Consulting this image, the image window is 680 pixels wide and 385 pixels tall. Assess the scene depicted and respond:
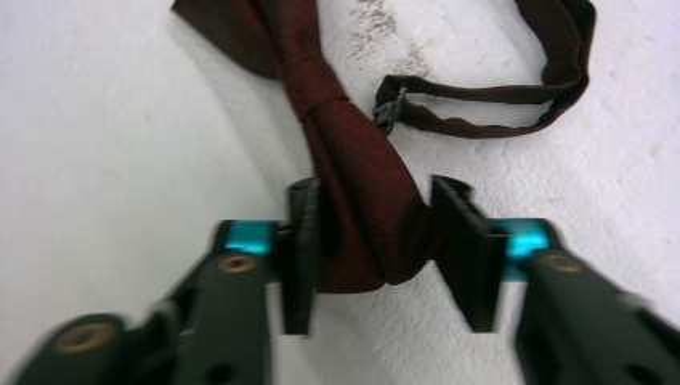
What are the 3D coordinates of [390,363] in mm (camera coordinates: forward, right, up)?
(114, 17, -56)

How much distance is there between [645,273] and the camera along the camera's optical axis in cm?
12.0

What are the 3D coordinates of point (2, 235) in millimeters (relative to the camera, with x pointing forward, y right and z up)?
(114, -111, -14)

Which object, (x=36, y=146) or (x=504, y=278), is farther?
(x=36, y=146)

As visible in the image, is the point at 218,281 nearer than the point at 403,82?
Yes

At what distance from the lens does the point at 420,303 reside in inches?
4.58

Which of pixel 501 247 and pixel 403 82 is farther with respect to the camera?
pixel 403 82

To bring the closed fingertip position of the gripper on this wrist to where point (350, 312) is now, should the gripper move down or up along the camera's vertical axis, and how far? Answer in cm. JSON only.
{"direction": "down", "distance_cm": 3.3}

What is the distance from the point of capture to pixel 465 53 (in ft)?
0.420

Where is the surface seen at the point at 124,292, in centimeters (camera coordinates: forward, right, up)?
(11.3, -7.0, -3.3)

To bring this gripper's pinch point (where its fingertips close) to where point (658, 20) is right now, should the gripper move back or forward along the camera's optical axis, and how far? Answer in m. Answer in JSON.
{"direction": "forward", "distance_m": 0.020}

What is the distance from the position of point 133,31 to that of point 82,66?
2.2 centimetres

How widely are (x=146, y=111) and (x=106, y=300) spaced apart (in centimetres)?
6.5

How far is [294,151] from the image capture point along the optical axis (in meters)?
0.121

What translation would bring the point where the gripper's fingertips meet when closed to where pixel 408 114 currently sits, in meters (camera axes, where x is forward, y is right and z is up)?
(0.002, 0.014, 0.032)

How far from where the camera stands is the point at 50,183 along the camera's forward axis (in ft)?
0.382

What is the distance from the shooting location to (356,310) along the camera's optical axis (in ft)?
0.378

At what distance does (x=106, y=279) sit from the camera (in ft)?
0.372

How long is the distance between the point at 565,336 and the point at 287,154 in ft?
0.304

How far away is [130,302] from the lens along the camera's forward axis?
4.43 inches

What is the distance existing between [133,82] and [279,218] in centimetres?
7.1

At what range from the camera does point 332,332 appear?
4.50 inches

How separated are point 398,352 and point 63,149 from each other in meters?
0.132

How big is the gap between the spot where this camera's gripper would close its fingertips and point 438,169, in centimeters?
3.1
